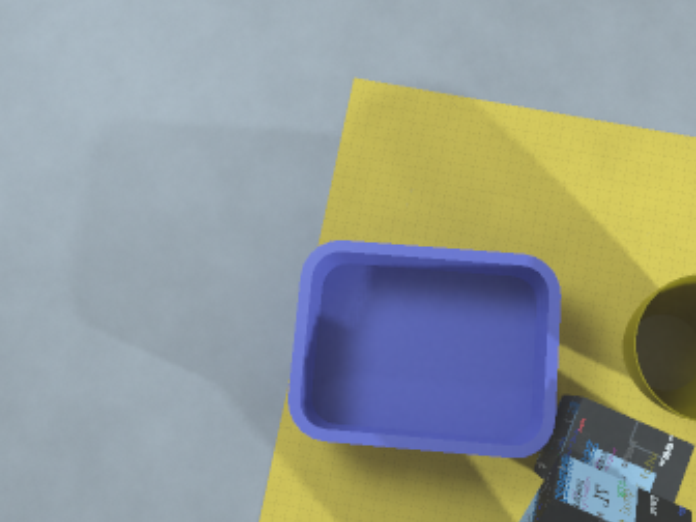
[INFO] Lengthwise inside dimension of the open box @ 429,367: 166 millimeters
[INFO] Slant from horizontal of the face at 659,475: 0°
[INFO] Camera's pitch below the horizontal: 81°
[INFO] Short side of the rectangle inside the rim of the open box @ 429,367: 122 millimeters
